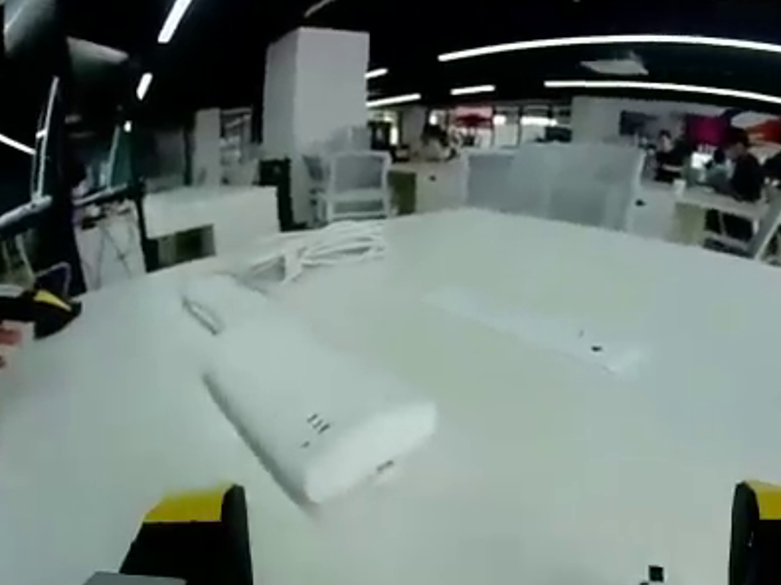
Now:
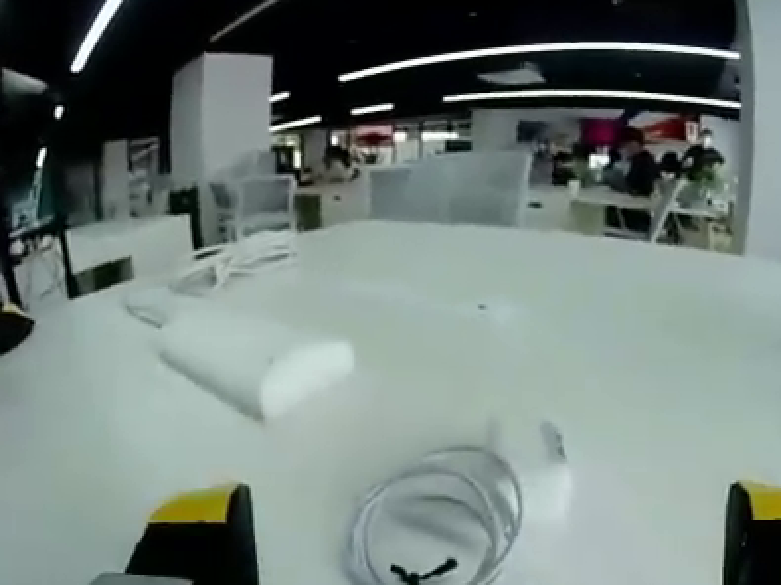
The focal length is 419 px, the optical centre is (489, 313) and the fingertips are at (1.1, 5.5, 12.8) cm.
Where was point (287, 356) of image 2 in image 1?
[347, 424]
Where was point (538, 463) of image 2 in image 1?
out of view
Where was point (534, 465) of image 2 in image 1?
out of view
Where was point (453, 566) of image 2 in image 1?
out of view
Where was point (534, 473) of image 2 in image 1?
out of view
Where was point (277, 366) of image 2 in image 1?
[333, 435]
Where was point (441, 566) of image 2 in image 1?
out of view
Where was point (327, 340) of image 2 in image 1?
[402, 397]
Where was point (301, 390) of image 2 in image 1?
[362, 463]
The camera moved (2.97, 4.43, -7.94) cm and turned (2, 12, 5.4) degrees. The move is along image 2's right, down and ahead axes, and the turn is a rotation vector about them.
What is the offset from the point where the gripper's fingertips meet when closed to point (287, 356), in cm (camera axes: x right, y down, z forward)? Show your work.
Match in image 1: (347, 424)
Lens distortion: large, but it has little effect on this depth
With the camera's turn undone = (347, 424) rotated by (-2, -12, -5.4) degrees = (251, 471)
Shift in y = 471 - 356 = 115 px
Pixels from centre = 471 - 313 = 158 px
Depth = (focal length * move down - pixels from centre * move ahead) / shift = (419 * 4.43 - 158 * (-7.94)) / 115 = (1856.17 - (-1254.52)) / 115 = 3110.69 / 115 = 27.0 cm
Right of the camera ≈ -14.3 cm
Down from the camera ≈ 3.0 cm
Offset = (right, down, depth) - fingertips = (-14.3, 3.0, 27.0) - (1.1, 5.5, 12.8) = (-15.4, -2.5, 14.2) cm
Is that point where the fingertips would close? no
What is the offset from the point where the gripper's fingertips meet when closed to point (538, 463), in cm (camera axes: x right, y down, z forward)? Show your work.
Match in image 1: out of view, so can't triangulate
Estimated depth ≈ 18.7 cm
Right of the camera ≈ 2.3 cm
Down from the camera ≈ 7.1 cm
Offset = (right, down, depth) - fingertips = (2.3, 7.1, 18.7) - (1.1, 5.5, 12.8) = (1.2, 1.6, 5.9) cm
Is that point where the fingertips would close? no
